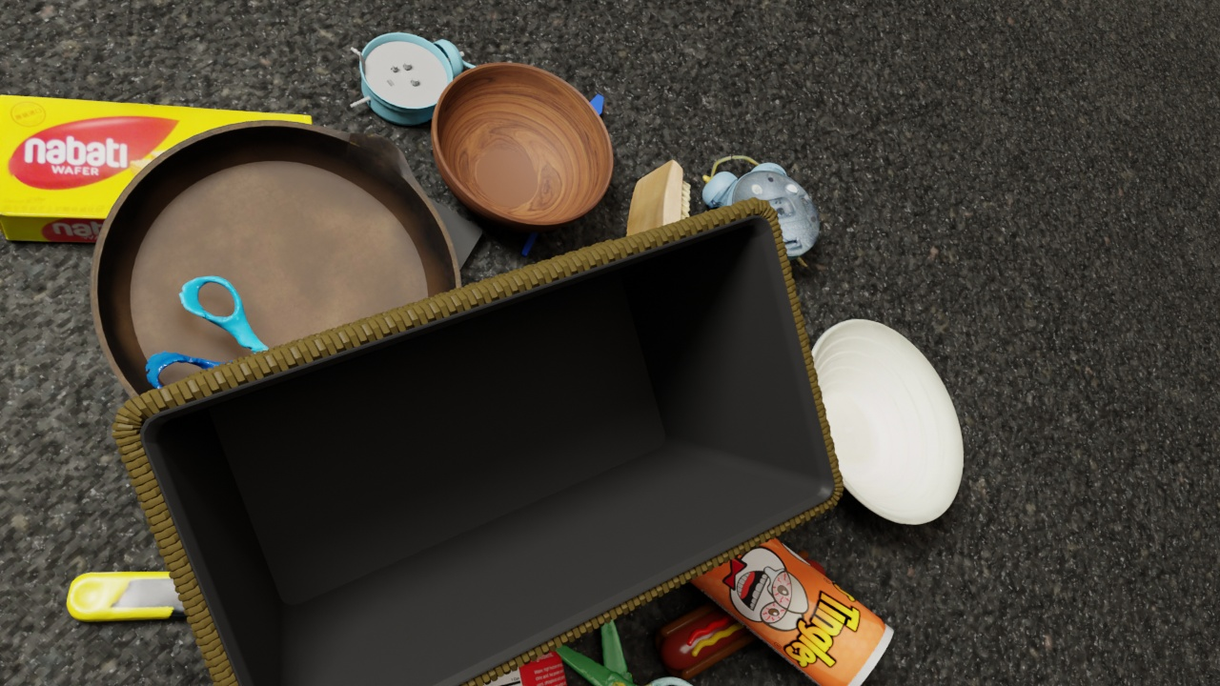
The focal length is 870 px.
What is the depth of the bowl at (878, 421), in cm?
74.2
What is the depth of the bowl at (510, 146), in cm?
71.3
